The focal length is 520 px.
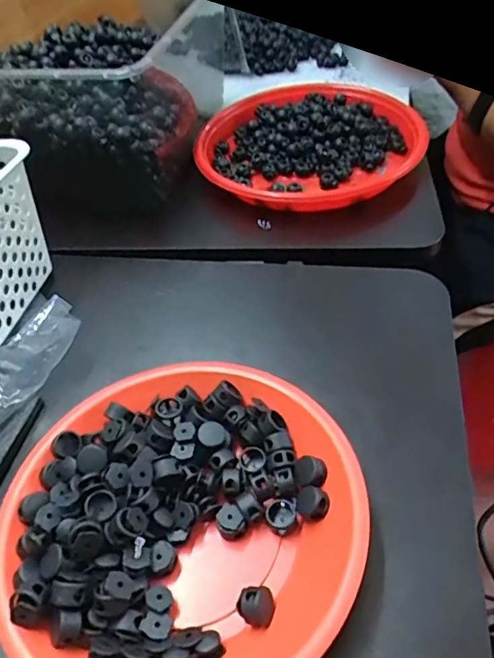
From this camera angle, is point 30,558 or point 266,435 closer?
point 30,558

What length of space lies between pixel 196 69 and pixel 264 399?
0.50 metres

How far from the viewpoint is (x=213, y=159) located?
55.5 cm

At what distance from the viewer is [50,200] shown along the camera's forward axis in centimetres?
54.5

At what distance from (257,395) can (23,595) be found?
0.17 m

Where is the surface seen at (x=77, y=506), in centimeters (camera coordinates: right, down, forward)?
(-9.1, 9.5, 27.6)

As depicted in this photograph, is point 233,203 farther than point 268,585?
Yes

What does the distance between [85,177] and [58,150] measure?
3.3 centimetres

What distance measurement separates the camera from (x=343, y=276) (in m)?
0.45

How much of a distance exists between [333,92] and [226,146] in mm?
127

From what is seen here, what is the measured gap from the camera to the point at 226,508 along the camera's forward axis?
0.29m

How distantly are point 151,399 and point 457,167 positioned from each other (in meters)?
0.50

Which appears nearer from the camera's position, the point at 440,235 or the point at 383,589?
the point at 383,589

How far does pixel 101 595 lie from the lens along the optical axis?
246 millimetres

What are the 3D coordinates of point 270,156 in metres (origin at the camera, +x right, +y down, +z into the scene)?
(0.024, -0.179, 0.536)

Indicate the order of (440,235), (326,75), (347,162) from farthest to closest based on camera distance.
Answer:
(326,75), (347,162), (440,235)

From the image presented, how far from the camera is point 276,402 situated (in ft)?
1.07

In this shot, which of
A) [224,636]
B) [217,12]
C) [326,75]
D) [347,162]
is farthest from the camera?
[326,75]

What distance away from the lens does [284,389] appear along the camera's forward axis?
33.2cm

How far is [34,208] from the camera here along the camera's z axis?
42.3 centimetres

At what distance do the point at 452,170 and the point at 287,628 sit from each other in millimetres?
577

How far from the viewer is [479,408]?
90.7 cm

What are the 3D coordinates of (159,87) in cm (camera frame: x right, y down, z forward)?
(-8.4, -23.2, 49.8)
